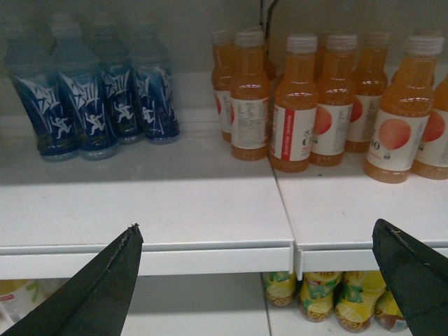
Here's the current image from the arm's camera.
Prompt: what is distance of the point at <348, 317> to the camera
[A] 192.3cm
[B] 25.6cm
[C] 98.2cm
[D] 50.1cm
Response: [D] 50.1cm

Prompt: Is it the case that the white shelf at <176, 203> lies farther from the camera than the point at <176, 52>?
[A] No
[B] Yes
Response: [A] No

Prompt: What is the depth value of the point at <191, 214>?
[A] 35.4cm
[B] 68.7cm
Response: [A] 35.4cm

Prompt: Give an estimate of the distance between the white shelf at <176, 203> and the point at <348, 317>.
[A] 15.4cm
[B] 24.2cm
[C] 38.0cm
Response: [C] 38.0cm

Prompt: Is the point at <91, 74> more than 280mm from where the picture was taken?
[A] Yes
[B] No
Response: [A] Yes

